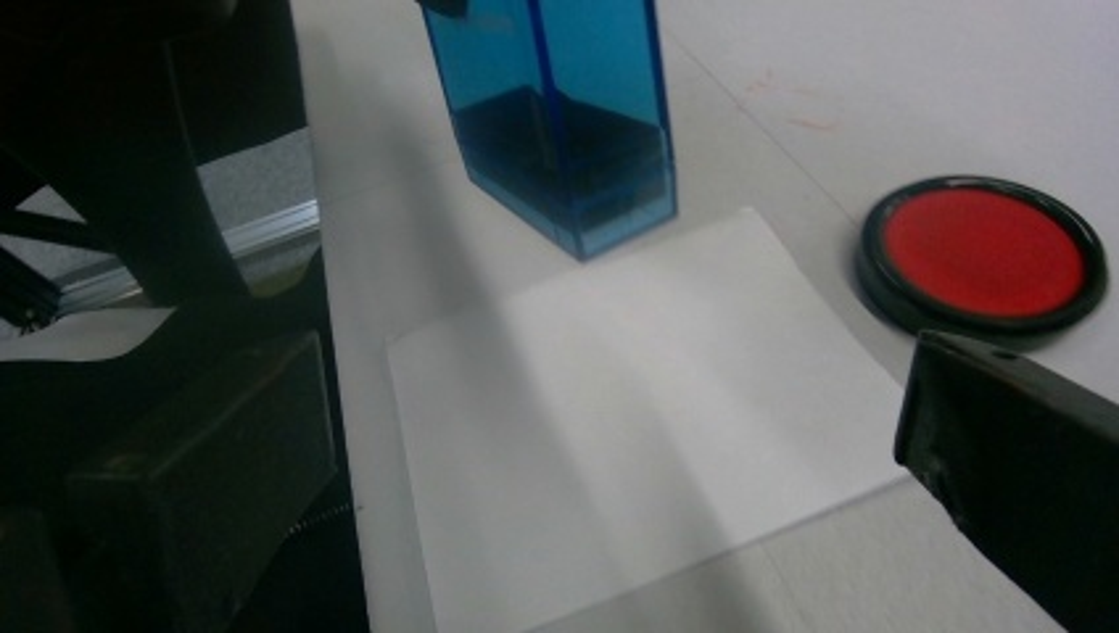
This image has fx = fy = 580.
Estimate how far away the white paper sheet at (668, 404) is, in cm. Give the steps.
True span ≈ 14.8 cm
Opposite edges: (414, 501), (848, 336)
Span in the image = √((848 − 414)² + (501 − 336)²) = 464 px
Depth = focal length × true span / span in the image = 580 × 14.8 / 464 = 18.5 cm
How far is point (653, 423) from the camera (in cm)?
17.9
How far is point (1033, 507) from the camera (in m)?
0.070
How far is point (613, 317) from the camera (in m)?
0.204
